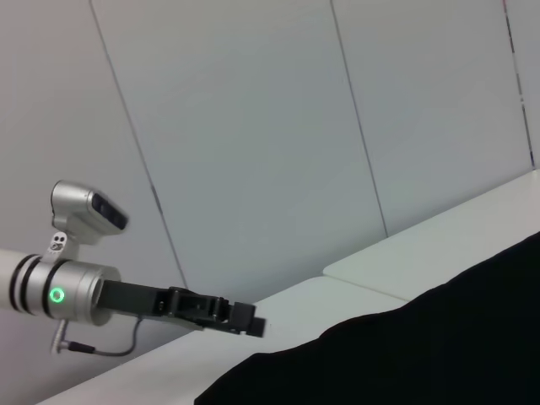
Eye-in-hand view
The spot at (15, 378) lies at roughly 74 centimetres from the camera.
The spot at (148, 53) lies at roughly 77 centimetres from the camera.
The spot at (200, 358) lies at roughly 68 centimetres from the camera.
